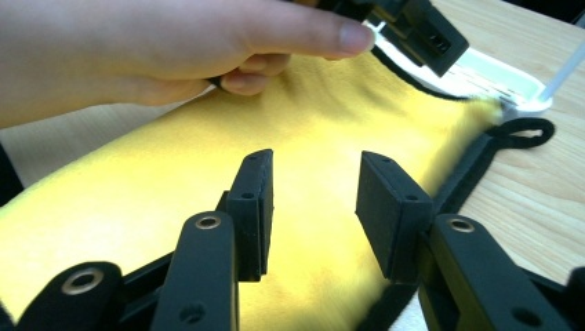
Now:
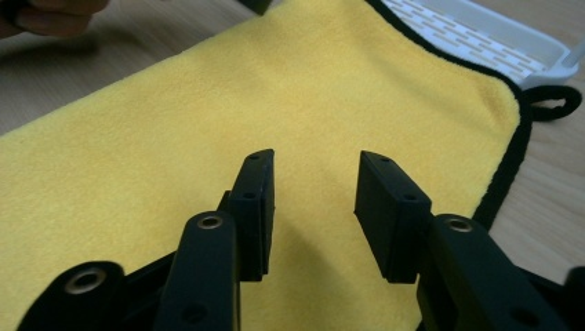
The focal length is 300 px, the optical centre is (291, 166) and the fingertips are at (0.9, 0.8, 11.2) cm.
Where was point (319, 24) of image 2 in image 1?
[324, 65]
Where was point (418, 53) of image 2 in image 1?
[410, 90]
